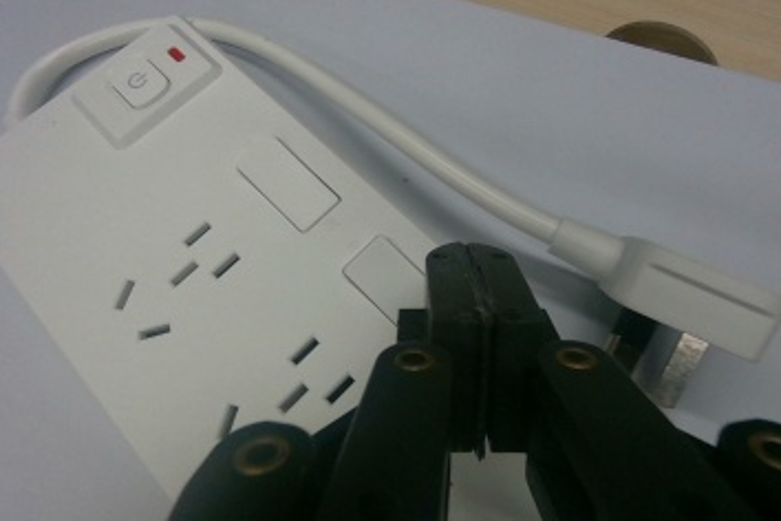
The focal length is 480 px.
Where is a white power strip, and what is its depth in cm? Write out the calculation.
Position in the image: (210, 261)
Opposite edges: (66, 352), (333, 156)
Size in pixels = √((333 − 66)² + (352 − 156)²) = 331 px
Real size ≈ 8.2 cm
Depth = focal length × real size / size in pixels = 480 × 8.2 / 331 = 11.9 cm
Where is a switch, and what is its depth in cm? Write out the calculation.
Position in the image: (140, 82)
Opposite edges: (122, 96), (153, 64)
Size in pixels = √((153 − 122)² + (96 − 64)²) = 45 px
Real size ≈ 1.3 cm
Depth = focal length × real size / size in pixels = 480 × 1.3 / 45 = 13.9 cm
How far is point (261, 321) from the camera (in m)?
0.117
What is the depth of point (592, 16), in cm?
20.6
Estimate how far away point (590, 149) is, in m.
0.156
